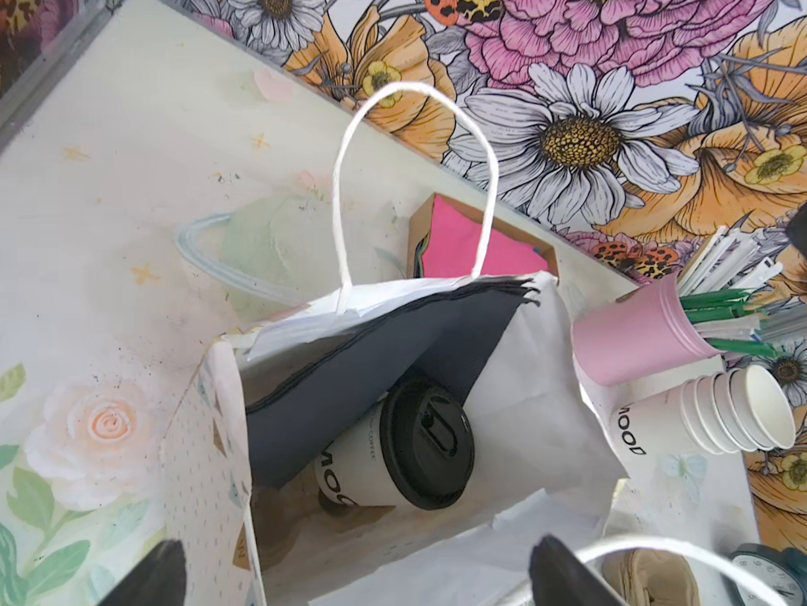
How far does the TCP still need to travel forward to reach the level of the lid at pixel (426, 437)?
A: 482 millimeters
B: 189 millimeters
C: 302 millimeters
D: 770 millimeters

B

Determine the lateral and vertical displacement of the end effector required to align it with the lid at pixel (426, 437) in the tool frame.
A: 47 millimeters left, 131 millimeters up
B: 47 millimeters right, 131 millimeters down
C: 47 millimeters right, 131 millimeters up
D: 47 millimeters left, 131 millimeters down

B

